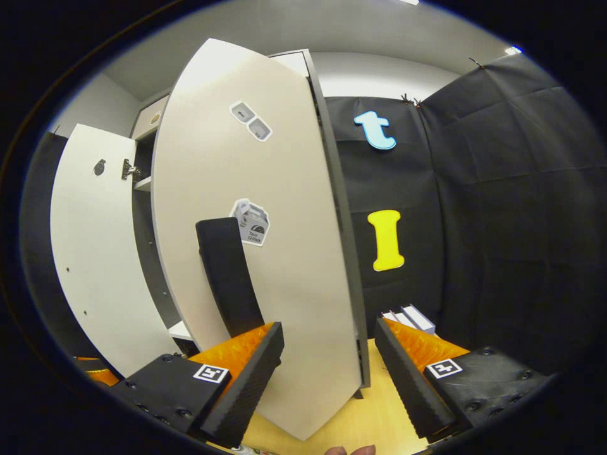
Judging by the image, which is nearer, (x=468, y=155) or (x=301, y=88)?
(x=301, y=88)

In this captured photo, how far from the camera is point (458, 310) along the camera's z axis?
774 mm

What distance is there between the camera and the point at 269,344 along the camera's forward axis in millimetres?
110

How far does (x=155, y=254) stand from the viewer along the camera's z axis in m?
0.44

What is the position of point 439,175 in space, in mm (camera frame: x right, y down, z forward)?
(709, -321, 862)

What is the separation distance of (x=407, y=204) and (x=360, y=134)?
0.47 metres

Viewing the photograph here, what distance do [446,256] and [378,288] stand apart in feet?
1.41

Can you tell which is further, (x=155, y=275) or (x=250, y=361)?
(x=155, y=275)

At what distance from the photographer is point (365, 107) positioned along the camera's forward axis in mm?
913

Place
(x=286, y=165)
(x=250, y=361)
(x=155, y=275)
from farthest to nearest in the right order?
(x=155, y=275) → (x=286, y=165) → (x=250, y=361)

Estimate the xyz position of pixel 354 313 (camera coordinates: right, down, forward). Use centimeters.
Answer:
(8.7, 17.2, 31.9)

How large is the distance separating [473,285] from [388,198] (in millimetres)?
667

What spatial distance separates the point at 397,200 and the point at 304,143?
2.493ft

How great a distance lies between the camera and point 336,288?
1.018ft

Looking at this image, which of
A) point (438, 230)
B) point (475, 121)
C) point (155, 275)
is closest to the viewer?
point (155, 275)

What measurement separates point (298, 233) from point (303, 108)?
0.25m

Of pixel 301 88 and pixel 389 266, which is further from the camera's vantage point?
pixel 389 266

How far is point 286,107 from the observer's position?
0.29 m

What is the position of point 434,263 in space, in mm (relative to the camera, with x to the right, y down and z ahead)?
(695, 215, 903)

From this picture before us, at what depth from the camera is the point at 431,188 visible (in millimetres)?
891

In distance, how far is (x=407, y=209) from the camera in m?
0.91

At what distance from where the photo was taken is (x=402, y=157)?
2.945 feet

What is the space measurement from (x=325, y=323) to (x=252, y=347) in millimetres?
235
